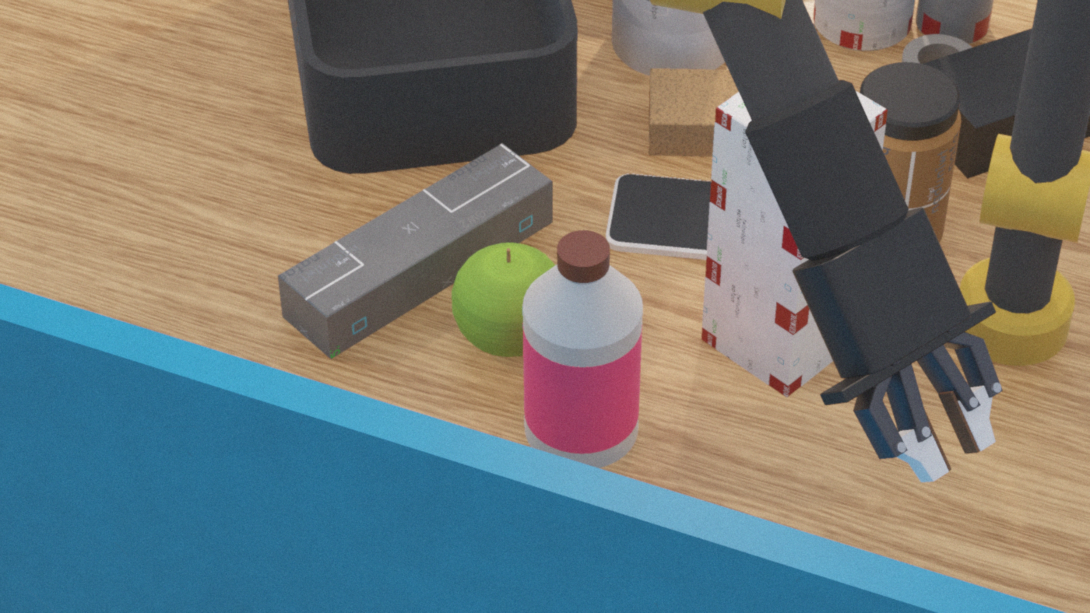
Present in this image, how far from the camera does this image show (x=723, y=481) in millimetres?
1439

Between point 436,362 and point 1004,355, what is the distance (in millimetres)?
353

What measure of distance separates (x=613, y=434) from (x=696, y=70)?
0.34 meters

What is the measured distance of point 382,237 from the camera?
1531 mm

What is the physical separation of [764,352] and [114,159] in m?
0.48

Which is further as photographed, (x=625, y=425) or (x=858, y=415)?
(x=625, y=425)

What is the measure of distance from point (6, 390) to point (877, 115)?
20.64 inches

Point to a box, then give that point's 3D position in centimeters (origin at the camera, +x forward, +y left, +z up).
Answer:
(413, 250), at (152.3, 8.3, 3.6)

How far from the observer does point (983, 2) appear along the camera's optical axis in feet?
5.57

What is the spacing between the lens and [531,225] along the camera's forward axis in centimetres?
158.1

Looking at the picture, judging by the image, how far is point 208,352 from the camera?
43.08 inches

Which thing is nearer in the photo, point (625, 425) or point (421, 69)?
point (625, 425)

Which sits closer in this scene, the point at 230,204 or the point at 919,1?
the point at 230,204

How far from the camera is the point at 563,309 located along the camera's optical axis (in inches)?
53.90

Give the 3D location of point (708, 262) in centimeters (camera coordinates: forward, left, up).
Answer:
(147.0, -10.0, 2.7)

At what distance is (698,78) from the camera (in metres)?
1.66

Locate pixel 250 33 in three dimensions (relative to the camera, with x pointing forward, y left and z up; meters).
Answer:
(1.737, 0.212, 0.197)

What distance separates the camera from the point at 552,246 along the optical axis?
62.26 inches
